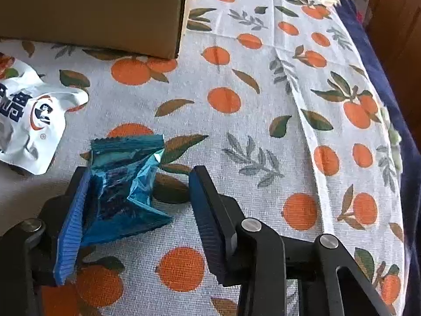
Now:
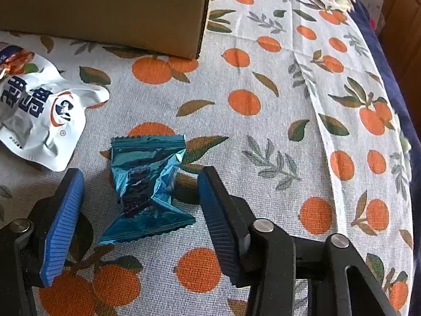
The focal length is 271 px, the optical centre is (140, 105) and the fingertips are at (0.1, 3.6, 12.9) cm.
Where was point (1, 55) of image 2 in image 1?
out of view
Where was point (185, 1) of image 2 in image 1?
[162, 2]
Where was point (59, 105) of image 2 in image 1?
[39, 108]
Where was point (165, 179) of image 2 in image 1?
[142, 180]
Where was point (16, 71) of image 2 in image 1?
out of view
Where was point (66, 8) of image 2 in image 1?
[46, 12]
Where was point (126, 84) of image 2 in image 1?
[104, 87]
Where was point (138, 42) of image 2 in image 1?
[117, 44]
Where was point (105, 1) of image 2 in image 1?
[83, 4]
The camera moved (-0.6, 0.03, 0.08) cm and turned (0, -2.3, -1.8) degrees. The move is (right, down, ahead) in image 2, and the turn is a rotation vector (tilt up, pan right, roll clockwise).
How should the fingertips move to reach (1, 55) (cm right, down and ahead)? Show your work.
Match in image 1: out of view, so can't triangulate
Depth: about 16.2 cm
Right of the camera: about -9.4 cm
Down from the camera: about -3.4 cm
Offset = (right, down, depth) - fingertips = (-9.4, -3.4, 16.2) - (0.1, 3.6, 12.9) = (-9.5, -7.0, 3.3) cm
Would closing now pinch that exact spot? no
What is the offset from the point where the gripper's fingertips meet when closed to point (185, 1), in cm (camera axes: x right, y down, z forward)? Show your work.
Match in image 1: (162, 2)
Lens distortion: too large to triangulate
Depth: about 14.5 cm
Right of the camera: about 2.6 cm
Down from the camera: about -5.9 cm
Offset = (right, down, depth) - fingertips = (2.6, -5.9, 14.5) - (0.1, 3.6, 12.9) = (2.5, -9.5, 1.6) cm
Would closing now pinch that exact spot? no
